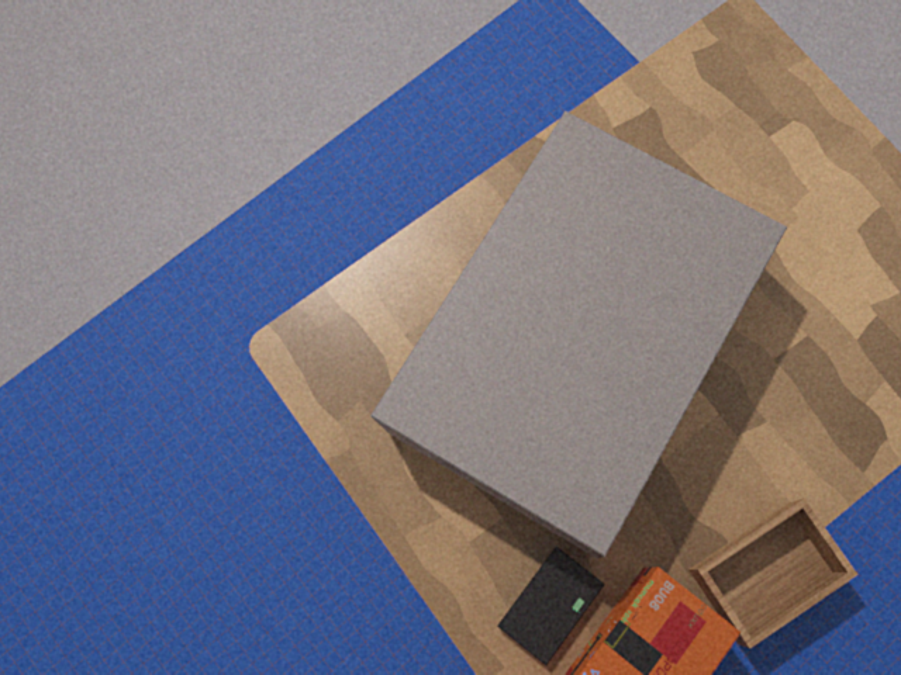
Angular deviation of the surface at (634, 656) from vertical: 90°
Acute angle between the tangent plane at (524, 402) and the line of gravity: 90°
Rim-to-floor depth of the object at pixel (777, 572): 2.7 centimetres
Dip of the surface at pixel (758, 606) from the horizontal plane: 0°
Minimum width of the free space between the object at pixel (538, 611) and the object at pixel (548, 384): 0.6 centimetres
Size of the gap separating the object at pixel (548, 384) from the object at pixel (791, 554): 4.9 centimetres
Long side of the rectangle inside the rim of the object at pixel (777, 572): 6.6 centimetres
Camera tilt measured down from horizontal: 74°
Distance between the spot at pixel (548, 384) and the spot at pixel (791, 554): 18.0 centimetres
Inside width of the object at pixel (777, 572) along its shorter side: 4.2 centimetres
